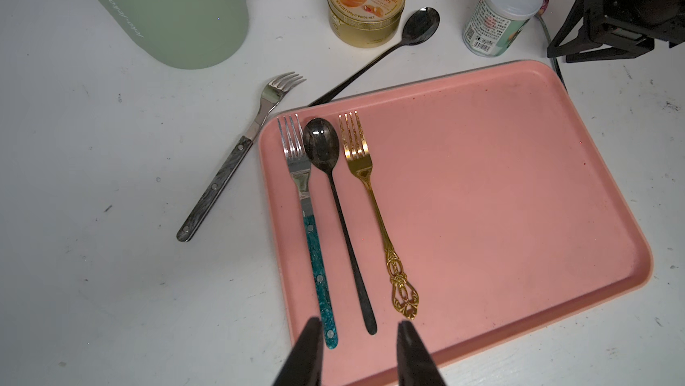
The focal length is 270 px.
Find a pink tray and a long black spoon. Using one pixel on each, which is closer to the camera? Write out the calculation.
Pink tray: pixel (505, 198), depth ≈ 30.7 cm
Long black spoon: pixel (420, 27), depth ≈ 35.2 cm
Comparison: 30.7 < 35.2
Closer: pink tray
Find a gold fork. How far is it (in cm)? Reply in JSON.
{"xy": [359, 160], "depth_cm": 30.3}
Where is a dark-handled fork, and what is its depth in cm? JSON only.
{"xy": [231, 164], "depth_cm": 28.6}
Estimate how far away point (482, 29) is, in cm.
33.6
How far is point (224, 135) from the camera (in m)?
0.308
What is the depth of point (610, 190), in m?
0.314
